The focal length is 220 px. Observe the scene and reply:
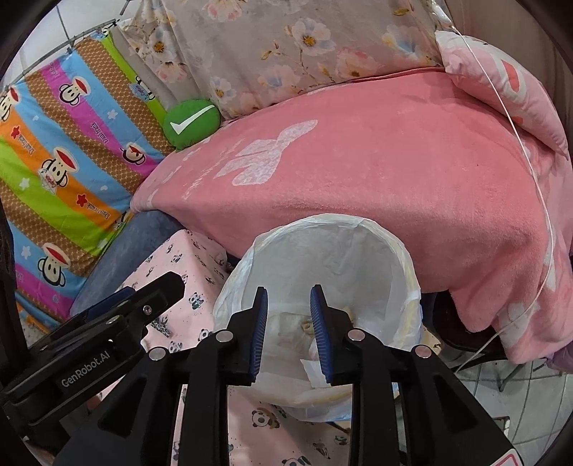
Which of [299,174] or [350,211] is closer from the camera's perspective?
[350,211]

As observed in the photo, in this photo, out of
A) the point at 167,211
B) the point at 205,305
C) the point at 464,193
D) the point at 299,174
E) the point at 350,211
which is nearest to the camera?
the point at 464,193

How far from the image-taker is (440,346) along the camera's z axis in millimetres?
326

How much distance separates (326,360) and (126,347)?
79 millimetres

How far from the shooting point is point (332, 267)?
383 millimetres

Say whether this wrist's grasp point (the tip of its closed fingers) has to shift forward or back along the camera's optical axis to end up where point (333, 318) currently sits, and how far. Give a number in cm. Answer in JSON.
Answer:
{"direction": "back", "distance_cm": 3.3}

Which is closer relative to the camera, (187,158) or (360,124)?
(360,124)

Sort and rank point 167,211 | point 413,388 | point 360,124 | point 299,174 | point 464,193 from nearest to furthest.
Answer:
point 413,388
point 464,193
point 299,174
point 360,124
point 167,211

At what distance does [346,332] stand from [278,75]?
3.383 ft

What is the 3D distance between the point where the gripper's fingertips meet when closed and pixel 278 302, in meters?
0.260

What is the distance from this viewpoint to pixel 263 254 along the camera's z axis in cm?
33.4

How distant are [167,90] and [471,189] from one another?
147.3 cm

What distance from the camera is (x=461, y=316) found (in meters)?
0.276

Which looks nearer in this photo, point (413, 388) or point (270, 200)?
point (413, 388)

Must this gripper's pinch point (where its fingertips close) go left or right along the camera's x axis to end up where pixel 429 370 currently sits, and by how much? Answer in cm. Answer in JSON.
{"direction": "right", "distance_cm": 4.9}

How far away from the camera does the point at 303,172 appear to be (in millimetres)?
373

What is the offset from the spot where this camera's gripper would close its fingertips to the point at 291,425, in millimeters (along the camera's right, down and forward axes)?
(3, 176, 63)

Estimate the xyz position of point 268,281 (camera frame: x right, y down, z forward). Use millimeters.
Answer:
(-32, 65, 358)

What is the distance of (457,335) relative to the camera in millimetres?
360

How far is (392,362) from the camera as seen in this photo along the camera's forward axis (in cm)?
6.7

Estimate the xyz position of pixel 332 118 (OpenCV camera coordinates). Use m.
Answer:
(0.111, -0.304, 0.483)

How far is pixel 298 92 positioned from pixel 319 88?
104 mm

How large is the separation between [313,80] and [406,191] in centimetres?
78.9

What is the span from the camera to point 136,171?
0.971 meters

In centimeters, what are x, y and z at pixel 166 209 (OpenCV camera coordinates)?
(-44.0, -11.7, 71.4)

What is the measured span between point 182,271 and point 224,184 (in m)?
0.210

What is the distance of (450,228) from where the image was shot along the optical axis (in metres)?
0.216
